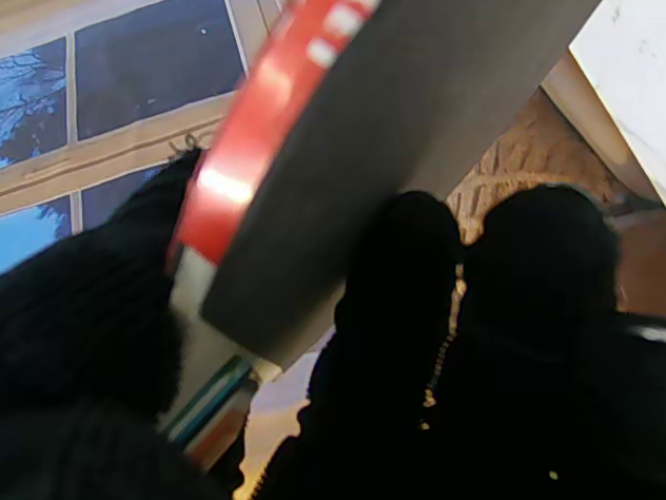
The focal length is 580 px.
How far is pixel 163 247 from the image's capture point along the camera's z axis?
0.248ft

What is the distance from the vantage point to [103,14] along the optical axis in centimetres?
76.1

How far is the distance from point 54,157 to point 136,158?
4.34 inches

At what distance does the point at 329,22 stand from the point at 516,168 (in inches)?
19.69

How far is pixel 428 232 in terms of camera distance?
0.109 metres

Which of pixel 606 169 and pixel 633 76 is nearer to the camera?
pixel 633 76

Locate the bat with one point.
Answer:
(368, 77)

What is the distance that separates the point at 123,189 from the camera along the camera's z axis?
59.2cm

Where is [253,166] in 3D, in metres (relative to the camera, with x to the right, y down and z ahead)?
(-0.010, -0.010, 0.071)

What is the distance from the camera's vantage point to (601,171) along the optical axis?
527 millimetres

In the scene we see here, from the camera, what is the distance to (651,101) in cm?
40.0

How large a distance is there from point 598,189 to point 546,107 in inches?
3.81

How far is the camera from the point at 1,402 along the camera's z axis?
5.6 centimetres

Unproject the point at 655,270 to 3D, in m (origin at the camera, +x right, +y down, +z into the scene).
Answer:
(0.244, 0.017, 0.477)

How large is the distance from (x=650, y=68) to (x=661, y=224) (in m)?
0.153

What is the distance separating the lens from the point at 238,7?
713 mm
